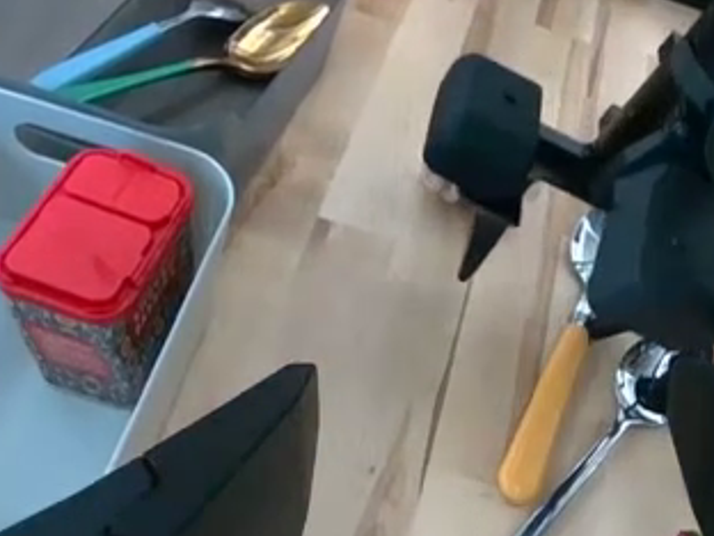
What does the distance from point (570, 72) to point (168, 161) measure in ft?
1.028

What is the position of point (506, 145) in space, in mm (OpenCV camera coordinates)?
(58, -47, 280)

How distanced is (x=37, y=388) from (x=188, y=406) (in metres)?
0.060

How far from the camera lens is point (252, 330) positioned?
34.8cm

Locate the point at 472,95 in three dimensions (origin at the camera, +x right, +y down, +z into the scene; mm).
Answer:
(45, -67, 284)

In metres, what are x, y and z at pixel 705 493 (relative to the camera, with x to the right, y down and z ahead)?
(0.045, 0.029, 0.091)

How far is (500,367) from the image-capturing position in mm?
359

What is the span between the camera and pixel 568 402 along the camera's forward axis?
1.163 ft

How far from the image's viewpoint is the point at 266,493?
0.084 m

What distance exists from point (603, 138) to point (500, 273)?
4.48 inches

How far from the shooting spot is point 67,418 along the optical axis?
12.21 inches

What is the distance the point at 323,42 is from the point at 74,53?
0.137 m

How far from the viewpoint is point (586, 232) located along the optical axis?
410 millimetres

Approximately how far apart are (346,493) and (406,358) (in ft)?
0.233

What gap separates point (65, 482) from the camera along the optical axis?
297 millimetres

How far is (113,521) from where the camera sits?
6.5 cm

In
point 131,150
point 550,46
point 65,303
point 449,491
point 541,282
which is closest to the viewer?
point 65,303

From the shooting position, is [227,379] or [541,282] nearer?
[227,379]

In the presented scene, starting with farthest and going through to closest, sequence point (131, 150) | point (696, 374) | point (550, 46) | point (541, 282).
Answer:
point (550, 46) → point (541, 282) → point (131, 150) → point (696, 374)

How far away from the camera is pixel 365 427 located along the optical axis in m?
0.331

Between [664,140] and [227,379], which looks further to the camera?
[227,379]

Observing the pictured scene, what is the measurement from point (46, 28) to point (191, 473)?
0.385 m
